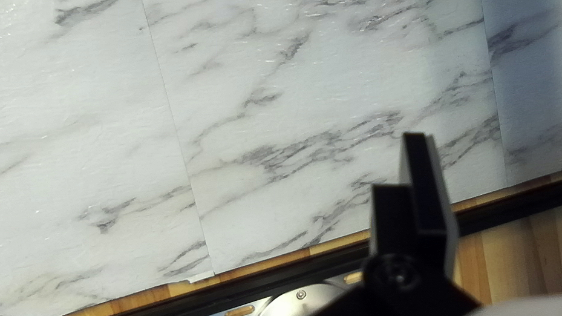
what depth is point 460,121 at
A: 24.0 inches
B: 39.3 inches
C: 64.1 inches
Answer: A: 24.0 inches
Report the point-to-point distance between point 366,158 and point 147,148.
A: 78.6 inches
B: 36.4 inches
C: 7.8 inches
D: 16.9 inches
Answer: C: 7.8 inches
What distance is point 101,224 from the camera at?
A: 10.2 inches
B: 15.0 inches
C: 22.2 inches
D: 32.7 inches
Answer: C: 22.2 inches
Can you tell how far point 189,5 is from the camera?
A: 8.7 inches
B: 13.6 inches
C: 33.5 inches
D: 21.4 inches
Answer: D: 21.4 inches
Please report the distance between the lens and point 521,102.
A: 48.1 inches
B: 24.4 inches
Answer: B: 24.4 inches
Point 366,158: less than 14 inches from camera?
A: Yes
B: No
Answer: B: No
